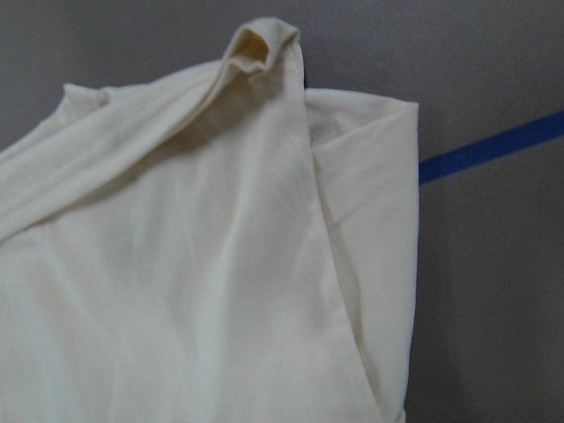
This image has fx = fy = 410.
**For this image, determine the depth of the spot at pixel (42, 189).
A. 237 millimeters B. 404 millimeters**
A

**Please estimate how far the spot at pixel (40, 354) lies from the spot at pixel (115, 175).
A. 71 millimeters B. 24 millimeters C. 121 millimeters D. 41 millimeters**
C

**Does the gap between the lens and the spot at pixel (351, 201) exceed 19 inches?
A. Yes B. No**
B

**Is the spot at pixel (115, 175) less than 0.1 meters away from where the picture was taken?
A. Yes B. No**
B

